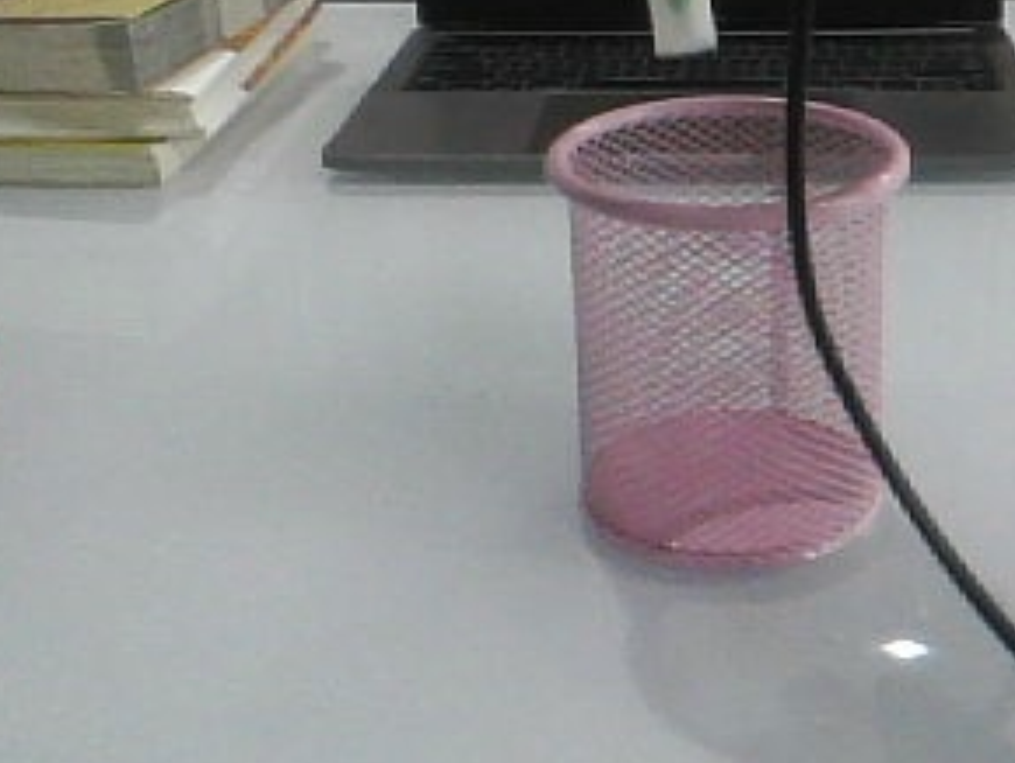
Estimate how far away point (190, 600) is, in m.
0.428
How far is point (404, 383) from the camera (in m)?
0.538
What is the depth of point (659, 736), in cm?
37.9
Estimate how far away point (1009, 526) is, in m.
0.456
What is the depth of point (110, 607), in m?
0.425
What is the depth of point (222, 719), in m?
0.384
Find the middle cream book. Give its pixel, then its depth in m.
(183, 106), 0.697 m
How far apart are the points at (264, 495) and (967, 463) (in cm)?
19.7
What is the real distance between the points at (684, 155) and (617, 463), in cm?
9.0
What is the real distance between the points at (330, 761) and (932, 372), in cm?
24.2
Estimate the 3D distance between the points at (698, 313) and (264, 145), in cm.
42.4
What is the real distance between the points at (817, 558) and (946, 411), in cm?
10.3
